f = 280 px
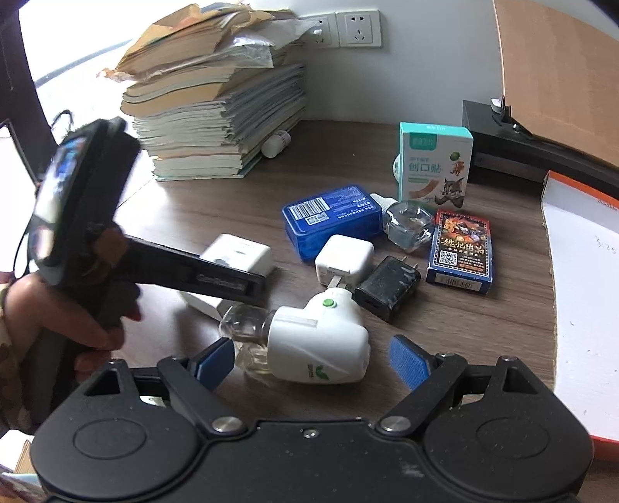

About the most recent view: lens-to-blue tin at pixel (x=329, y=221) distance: 10.1 inches
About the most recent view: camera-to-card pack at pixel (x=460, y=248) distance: 9.1 inches
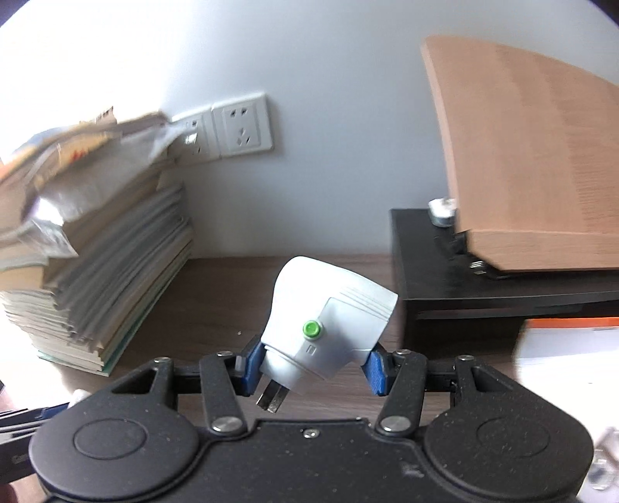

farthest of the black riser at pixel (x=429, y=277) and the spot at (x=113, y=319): the spot at (x=113, y=319)
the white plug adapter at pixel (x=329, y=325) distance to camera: 4.5 inches
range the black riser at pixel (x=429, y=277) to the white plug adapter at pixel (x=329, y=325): 6.1 inches
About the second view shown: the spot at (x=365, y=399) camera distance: 8.9 inches
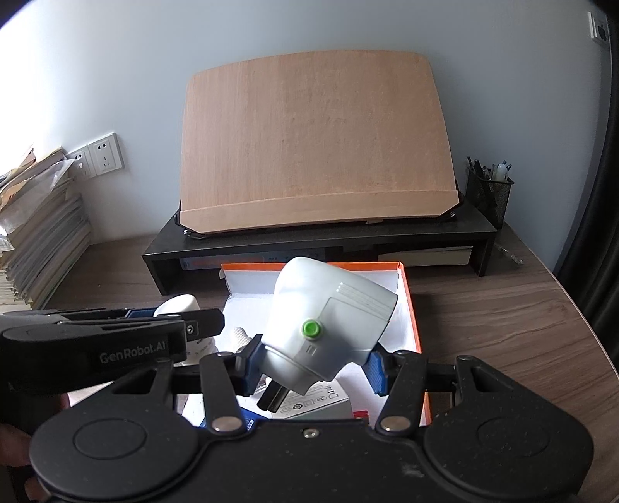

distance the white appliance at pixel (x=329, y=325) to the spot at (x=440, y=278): 12.7 inches
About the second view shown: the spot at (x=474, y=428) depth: 1.9 inches
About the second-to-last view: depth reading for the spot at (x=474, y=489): 1.3 inches
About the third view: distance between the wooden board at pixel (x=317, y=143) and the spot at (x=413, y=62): 8.7 inches
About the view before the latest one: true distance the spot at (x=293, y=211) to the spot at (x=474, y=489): 17.8 inches
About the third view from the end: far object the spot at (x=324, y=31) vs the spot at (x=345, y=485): the spot at (x=324, y=31)
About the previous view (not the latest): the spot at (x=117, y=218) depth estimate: 12.3 inches
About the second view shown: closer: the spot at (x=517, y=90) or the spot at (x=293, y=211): the spot at (x=517, y=90)
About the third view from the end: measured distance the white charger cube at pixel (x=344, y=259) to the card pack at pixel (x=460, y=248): 4.2 inches
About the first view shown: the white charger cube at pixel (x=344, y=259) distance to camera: 9.0 inches
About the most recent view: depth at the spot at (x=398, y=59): 13.5 inches
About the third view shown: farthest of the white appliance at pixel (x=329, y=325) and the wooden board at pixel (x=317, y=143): the wooden board
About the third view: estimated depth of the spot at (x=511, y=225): 22.1 inches
